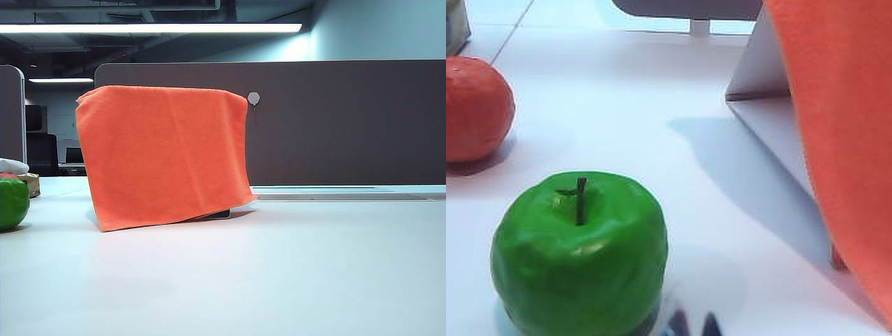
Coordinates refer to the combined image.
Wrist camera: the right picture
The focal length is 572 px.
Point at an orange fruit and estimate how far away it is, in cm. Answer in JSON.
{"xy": [454, 109], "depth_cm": 36.2}
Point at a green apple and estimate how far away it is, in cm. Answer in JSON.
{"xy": [580, 261], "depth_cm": 24.3}
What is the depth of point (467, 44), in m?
0.574
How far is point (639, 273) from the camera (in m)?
0.259
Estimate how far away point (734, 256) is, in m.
0.341
